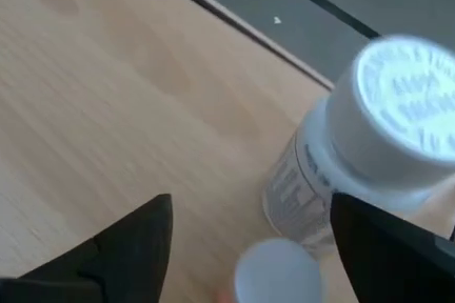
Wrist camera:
A hand sweeping in sideways from the right side of the frame would come level with which one first, the small orange bottle located at x=273, y=285 or the white bottle located at x=376, y=159? Answer in JSON.
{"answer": "the white bottle"}
To put the white bottle located at x=376, y=159 at the image centre by turning the camera, should the camera turn right or left? Answer in JSON.
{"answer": "right"}
A scan reads the image's pixels row by row starting from the bottom. Which does it reach first, the white bottle located at x=376, y=159 or the small orange bottle located at x=273, y=285? Answer in JSON.
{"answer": "the small orange bottle"}
